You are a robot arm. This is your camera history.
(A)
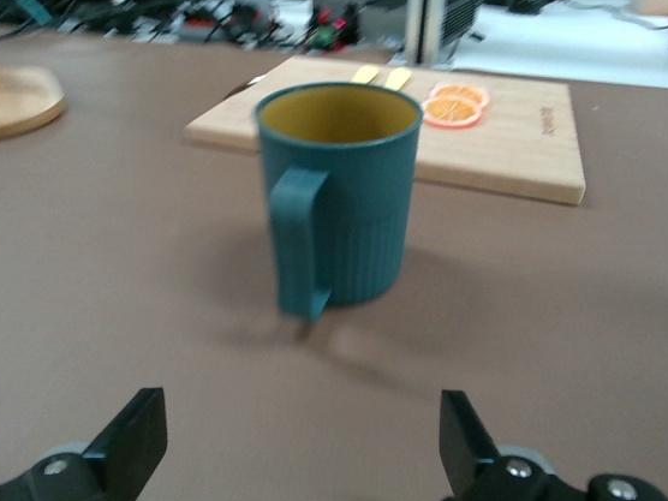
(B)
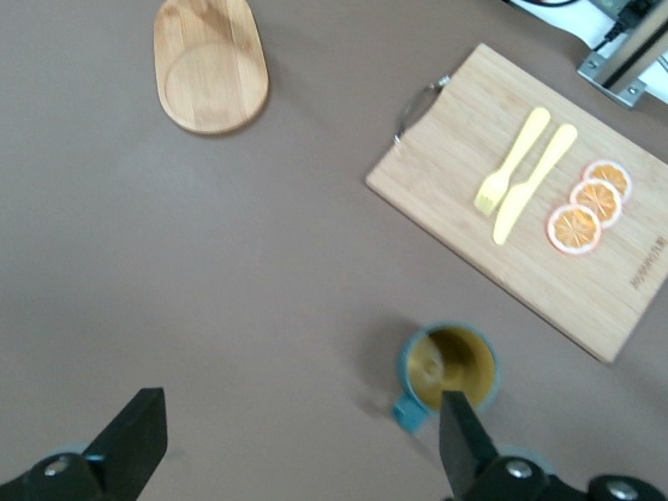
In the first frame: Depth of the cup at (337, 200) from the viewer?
20.8 cm, roughly.

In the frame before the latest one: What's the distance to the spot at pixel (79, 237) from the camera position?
It's about 30.6 cm away.

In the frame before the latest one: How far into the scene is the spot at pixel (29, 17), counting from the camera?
I'd estimate 82.6 cm.

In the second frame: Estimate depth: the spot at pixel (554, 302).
That's 50.5 cm.

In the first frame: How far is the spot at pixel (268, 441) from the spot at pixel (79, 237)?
About 20.1 cm apart.

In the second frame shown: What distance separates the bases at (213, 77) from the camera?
Its depth is about 57.5 cm.

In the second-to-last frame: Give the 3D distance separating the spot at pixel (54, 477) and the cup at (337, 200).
Straight line: 14.3 cm.

